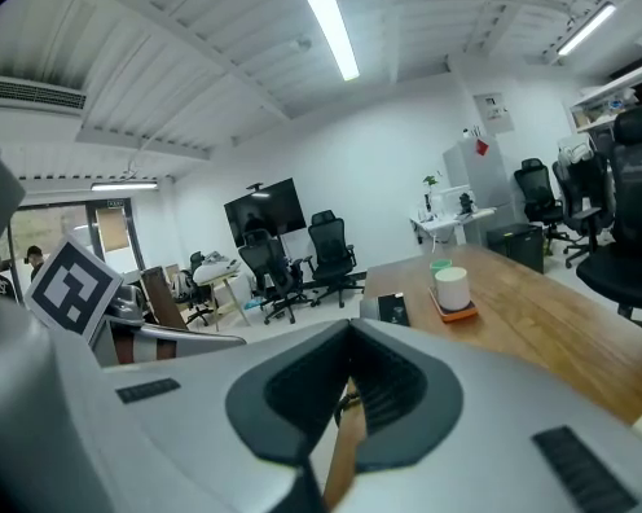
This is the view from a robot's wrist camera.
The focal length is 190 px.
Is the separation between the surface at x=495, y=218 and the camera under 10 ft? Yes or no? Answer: Yes.
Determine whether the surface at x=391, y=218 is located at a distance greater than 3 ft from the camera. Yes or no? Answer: Yes.
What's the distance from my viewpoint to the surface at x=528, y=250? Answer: About 3.6 ft.
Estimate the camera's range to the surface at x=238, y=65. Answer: About 4.4 ft from the camera.
